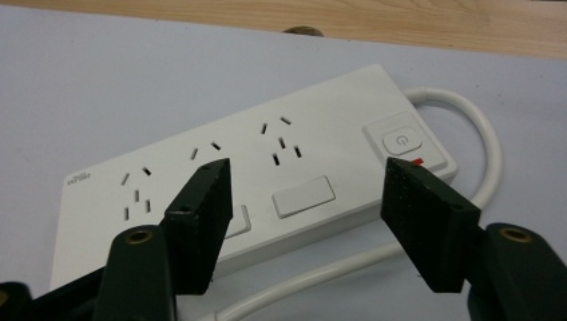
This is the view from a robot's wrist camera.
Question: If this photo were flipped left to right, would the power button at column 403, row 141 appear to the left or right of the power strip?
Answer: left

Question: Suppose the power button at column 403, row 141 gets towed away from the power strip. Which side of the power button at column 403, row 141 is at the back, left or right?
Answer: left

